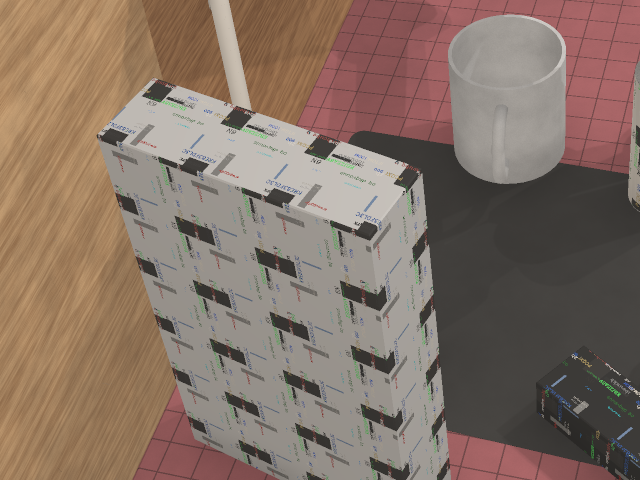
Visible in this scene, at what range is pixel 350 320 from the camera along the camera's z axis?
0.77m

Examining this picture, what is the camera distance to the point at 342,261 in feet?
2.39

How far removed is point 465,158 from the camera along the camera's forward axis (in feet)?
3.73

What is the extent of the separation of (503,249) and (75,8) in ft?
1.76

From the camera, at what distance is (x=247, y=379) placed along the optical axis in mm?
883

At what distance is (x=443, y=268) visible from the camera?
3.527ft

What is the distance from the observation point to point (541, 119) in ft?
3.56

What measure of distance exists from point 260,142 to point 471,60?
16.57 inches

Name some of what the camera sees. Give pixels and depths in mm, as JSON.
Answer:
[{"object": "mug", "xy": [509, 116], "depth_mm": 1075}]

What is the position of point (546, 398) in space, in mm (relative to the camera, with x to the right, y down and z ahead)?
(154, 108, 948)

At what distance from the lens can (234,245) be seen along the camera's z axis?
2.554 ft

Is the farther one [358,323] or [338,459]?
[338,459]

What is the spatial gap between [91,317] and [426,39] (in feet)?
1.62

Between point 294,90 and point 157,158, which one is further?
point 294,90

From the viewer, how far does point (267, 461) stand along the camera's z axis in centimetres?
95.2

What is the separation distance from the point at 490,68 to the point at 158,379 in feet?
2.37

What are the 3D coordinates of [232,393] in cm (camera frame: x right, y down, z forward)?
(-5.7, 10.0, 90.9)
